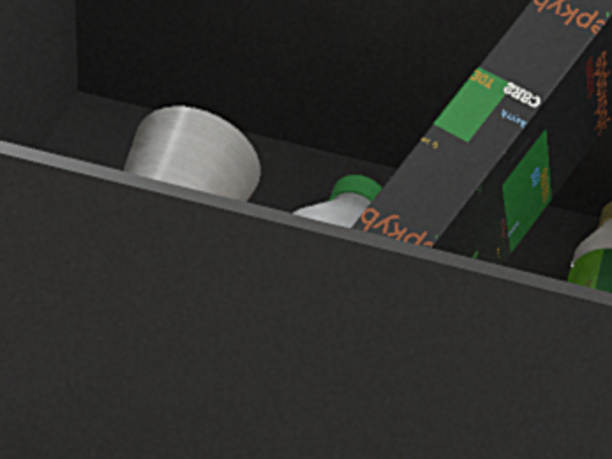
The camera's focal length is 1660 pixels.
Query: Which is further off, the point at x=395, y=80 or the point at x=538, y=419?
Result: The point at x=395, y=80.
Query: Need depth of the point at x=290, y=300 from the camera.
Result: 65.5 centimetres.
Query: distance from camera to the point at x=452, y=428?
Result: 67.7 centimetres.
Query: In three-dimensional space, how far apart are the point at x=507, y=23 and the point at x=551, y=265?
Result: 14.0 centimetres.
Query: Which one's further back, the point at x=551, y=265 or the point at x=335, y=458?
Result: The point at x=551, y=265.
